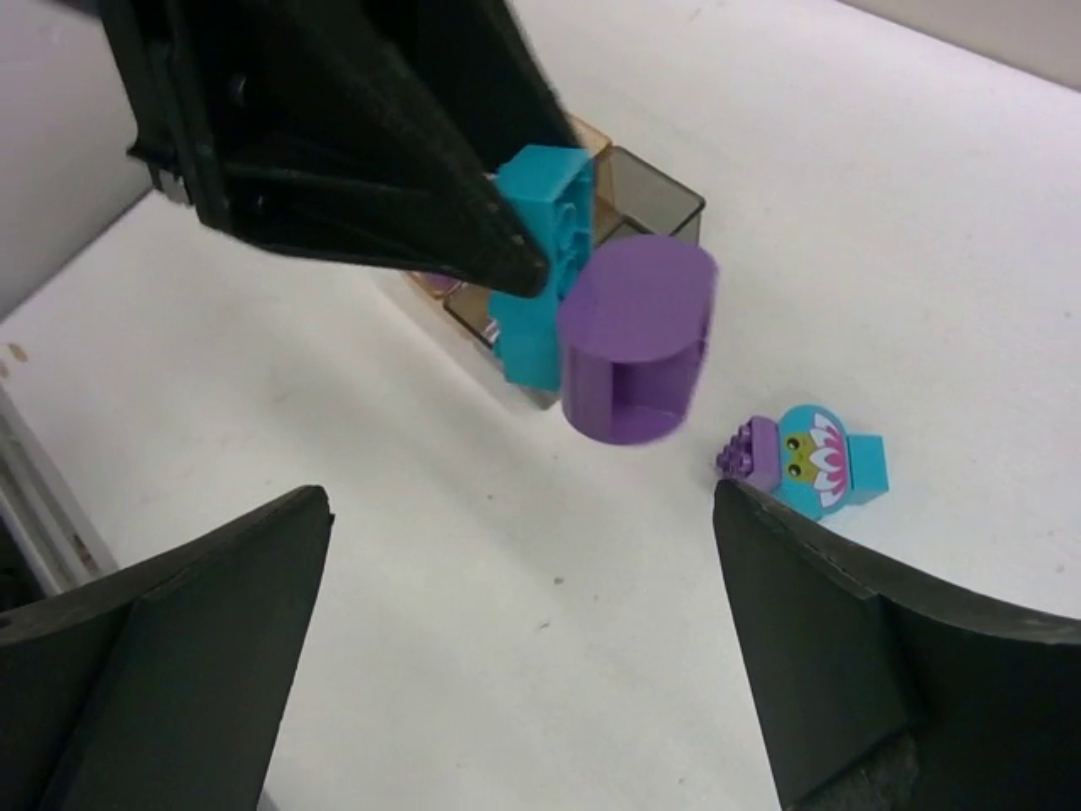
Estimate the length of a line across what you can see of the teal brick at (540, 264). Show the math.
Physical size: about 7.0 cm
Edges: (535, 387), (546, 145)
Apparent size = sqrt((546 - 535)^2 + (387 - 145)^2) = 242 px
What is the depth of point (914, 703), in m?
0.067
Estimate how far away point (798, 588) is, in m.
0.098
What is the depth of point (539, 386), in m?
0.208
